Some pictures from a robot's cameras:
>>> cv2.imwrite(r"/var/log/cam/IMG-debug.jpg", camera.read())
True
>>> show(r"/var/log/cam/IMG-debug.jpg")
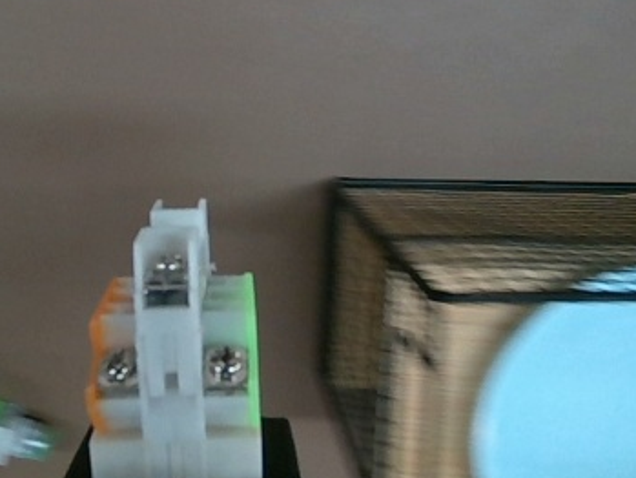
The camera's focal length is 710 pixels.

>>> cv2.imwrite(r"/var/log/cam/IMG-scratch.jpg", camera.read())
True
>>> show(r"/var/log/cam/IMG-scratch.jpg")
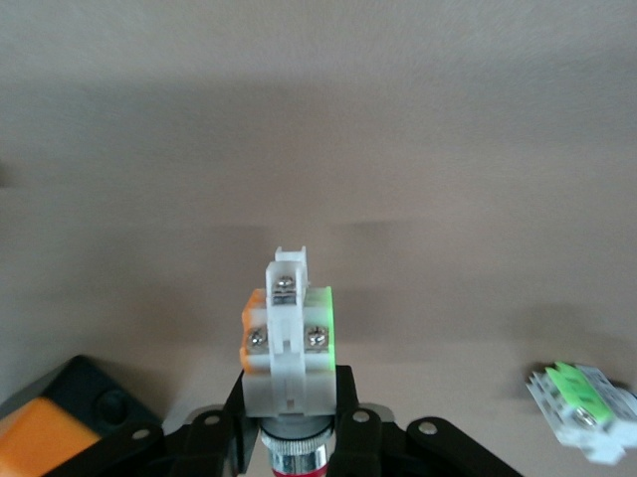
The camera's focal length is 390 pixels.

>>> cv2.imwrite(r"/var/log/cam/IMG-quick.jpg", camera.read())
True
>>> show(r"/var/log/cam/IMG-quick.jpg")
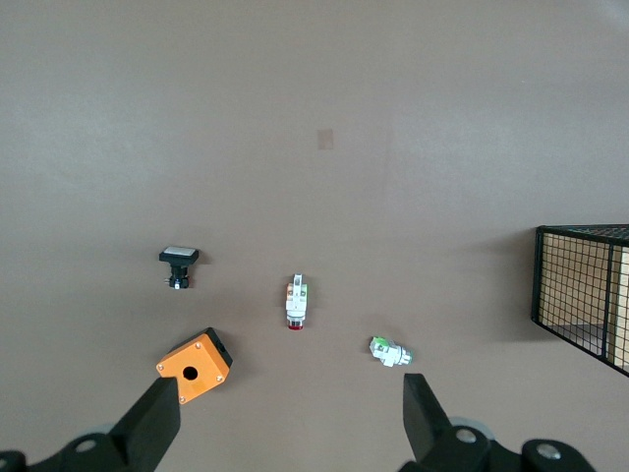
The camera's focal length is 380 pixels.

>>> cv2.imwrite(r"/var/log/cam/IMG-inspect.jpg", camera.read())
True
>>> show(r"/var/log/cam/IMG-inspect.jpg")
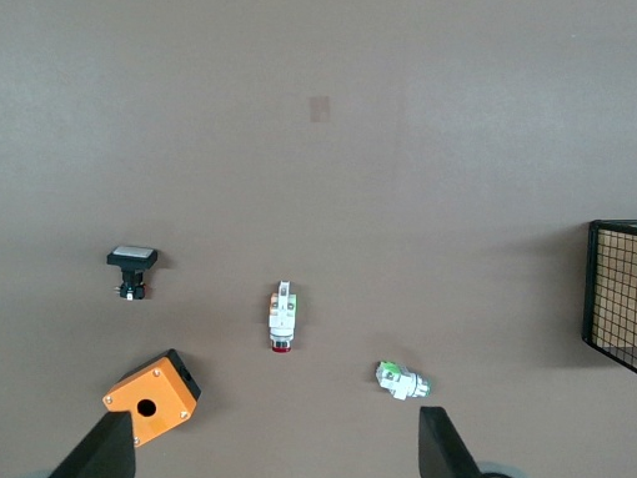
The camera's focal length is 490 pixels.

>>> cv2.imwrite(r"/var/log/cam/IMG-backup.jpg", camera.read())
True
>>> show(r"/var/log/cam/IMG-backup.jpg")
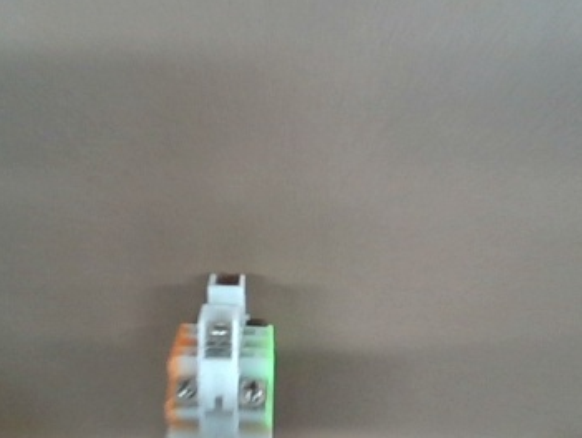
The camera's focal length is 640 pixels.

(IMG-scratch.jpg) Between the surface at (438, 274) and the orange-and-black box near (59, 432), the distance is 204 mm.
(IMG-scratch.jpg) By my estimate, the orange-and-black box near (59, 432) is 192 mm from the camera.
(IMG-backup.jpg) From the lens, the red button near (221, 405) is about 175 mm away.
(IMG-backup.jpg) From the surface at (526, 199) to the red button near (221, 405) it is 108 mm.
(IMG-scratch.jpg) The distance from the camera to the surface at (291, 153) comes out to 165 mm.
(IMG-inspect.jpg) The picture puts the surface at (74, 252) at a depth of 581 mm.
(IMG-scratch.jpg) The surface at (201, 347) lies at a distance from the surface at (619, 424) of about 213 mm.
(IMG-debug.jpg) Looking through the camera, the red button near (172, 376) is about 121 mm away.
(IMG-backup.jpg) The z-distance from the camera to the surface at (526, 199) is 195 mm.
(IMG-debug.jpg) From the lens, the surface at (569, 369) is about 399 mm away.
